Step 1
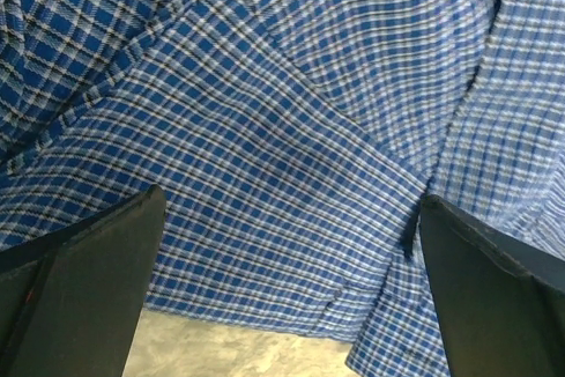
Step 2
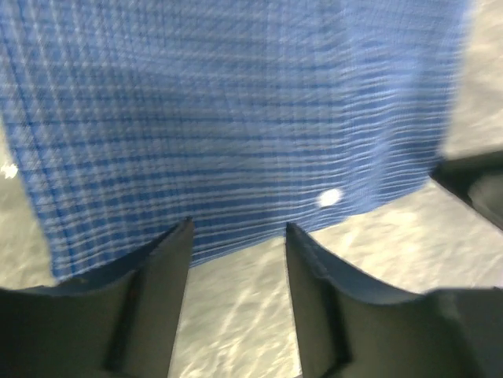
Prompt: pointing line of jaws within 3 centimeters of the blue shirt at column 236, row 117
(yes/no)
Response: yes

